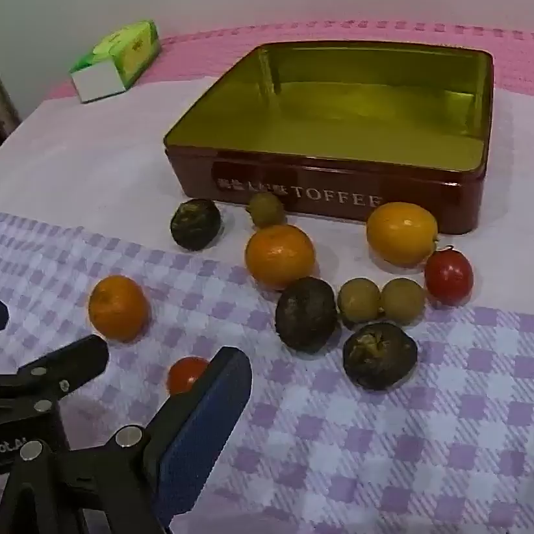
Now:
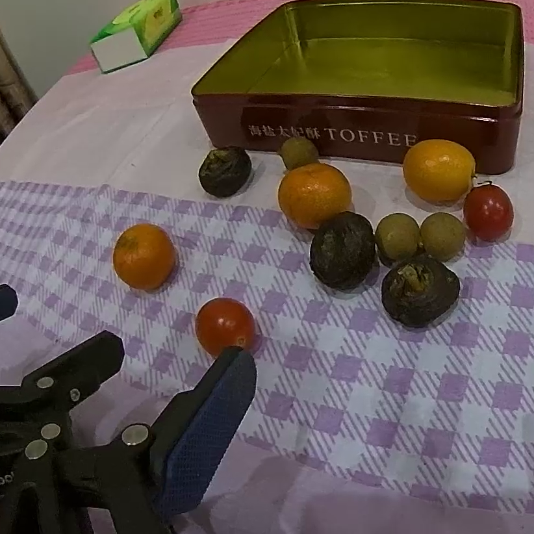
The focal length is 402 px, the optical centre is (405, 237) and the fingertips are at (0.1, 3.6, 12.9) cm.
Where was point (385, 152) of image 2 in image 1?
[350, 211]
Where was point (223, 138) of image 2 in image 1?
[194, 189]
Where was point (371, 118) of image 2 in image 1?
[336, 179]
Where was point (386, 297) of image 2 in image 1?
[346, 362]
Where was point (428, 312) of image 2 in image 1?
[387, 377]
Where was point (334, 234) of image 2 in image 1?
[296, 300]
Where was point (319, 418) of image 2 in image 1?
[283, 472]
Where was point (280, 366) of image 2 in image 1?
[247, 422]
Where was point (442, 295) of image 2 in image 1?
[400, 362]
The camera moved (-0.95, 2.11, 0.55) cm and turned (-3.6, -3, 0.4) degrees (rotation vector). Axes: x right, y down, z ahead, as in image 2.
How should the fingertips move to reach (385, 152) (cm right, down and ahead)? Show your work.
Match in image 1: (350, 211)
Lens distortion: small
Without the rotation = (350, 211) rotated by (3.6, 3, -0.4) degrees = (371, 186)
Parallax in y = 186 - 152 = 34 px
Pixels from centre = 186 - 237 = -51 px
Depth = (focal length × move down - pixels from centre × move ahead) / parallax = (402 × 2.11 - (-51) × 0.55) / 34 = (848.22 - (-28.05)) / 34 = 876.27 / 34 = 25.8 cm
Right of the camera = (x - centre x) × depth / focal length = (385 - 405) × 25.8 / 402 = -1.3 cm
Down from the camera = (y - centre y) × depth / focal length = (152 - 237) × 25.8 / 402 = -5.5 cm
From the fingertips = (right, down, depth) - fingertips = (-1.3, -5.5, 25.8) - (0.1, 3.6, 12.9) = (-1.4, -9.1, 12.9) cm
Is that point where the fingertips would close? no
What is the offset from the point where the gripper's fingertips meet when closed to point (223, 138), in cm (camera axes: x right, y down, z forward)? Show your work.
Match in image 1: (194, 189)
Lens distortion: too large to triangulate
Estimated depth ≈ 27.7 cm
Right of the camera ≈ -13.9 cm
Down from the camera ≈ -7.5 cm
From the fingertips = (right, down, depth) - fingertips = (-13.9, -7.5, 27.7) - (0.1, 3.6, 12.9) = (-14.0, -11.1, 14.8) cm
Is that point where the fingertips would close? no
